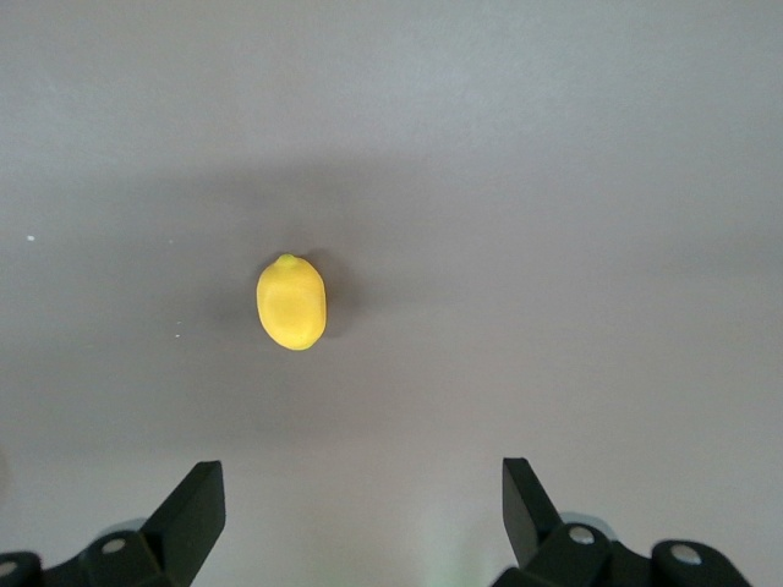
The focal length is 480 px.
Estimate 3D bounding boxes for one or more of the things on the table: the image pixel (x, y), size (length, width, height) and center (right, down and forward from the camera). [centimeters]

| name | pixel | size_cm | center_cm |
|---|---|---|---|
| yellow lemon | [290, 292] | [8.1, 5.8, 5.3] | [-8.8, 0.3, 44.0] |

